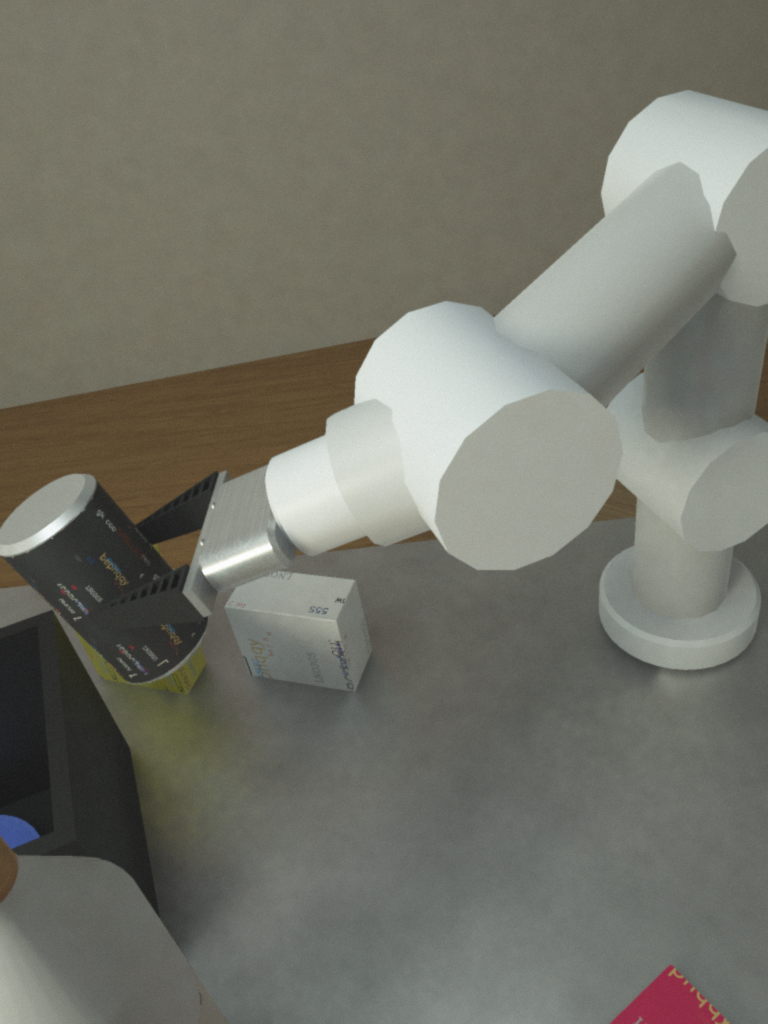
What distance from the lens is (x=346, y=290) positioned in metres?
2.898

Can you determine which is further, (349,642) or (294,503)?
(349,642)

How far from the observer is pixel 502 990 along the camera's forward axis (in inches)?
21.01

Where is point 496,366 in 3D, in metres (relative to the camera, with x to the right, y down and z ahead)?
(0.052, -0.068, 0.393)

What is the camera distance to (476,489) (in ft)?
1.273

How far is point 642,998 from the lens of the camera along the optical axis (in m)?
0.510

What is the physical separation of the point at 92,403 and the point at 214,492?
103.54 inches

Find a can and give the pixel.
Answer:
(95, 571)

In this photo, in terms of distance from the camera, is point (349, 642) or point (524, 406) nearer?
point (524, 406)

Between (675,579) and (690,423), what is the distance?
0.149 m

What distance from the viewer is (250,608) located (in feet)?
2.310

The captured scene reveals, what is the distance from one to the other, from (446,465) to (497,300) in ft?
8.980

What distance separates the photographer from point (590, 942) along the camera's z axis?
548 mm

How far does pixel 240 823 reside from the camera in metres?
0.652

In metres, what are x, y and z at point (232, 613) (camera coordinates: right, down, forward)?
(-0.128, 0.085, 0.714)

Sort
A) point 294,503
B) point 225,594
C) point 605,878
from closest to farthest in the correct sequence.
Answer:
point 294,503
point 605,878
point 225,594

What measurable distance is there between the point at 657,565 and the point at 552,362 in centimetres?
31.5

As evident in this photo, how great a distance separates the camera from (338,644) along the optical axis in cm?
69.7
